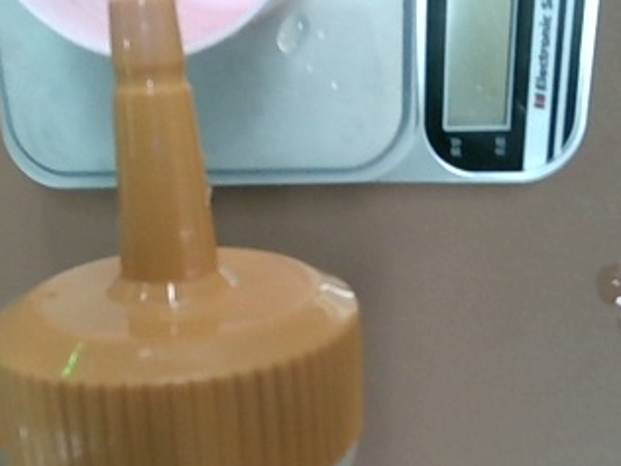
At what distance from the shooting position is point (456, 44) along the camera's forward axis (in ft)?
0.833

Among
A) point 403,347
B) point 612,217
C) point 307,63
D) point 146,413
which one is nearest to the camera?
point 146,413

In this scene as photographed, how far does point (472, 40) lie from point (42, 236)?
190 millimetres

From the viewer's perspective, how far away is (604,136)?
10.78 inches

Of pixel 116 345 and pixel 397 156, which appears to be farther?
pixel 397 156

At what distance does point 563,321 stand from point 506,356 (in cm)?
2.6

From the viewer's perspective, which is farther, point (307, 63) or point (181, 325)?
point (307, 63)

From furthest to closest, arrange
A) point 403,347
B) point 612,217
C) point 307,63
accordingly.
point 403,347 → point 612,217 → point 307,63

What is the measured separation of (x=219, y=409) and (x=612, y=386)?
9.89 inches

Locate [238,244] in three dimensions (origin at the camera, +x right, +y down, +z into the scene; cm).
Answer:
(-2.9, 0.5, 30.8)

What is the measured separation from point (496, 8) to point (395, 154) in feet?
0.177

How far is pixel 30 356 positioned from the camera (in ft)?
0.289

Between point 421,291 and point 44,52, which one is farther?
point 421,291

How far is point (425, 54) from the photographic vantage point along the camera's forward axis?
256 millimetres

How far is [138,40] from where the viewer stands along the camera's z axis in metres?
0.126

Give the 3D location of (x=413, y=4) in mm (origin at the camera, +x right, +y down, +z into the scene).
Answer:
(31, -68, 241)

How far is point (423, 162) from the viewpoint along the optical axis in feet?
0.872

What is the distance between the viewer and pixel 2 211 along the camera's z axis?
322mm

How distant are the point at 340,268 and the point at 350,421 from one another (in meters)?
0.064

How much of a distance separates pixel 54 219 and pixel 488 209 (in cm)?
17.7

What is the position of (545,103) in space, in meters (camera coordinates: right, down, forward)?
(0.075, -0.041, 0.255)

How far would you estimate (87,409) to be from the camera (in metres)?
0.081

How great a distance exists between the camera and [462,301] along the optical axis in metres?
0.298
